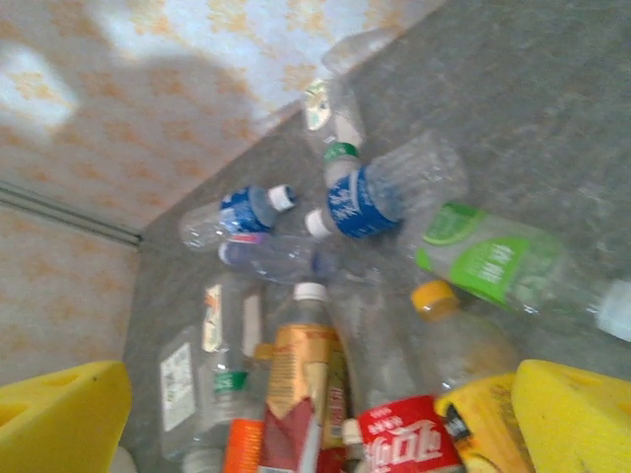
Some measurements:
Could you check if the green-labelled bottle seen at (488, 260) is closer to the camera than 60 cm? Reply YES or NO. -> YES.
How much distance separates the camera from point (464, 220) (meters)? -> 0.28 m.
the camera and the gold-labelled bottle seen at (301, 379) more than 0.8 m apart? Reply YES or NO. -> NO.
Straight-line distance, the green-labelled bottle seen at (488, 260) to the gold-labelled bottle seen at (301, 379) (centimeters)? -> 18 cm.
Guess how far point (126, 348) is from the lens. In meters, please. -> 0.70 m.
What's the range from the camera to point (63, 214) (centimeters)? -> 78 cm.
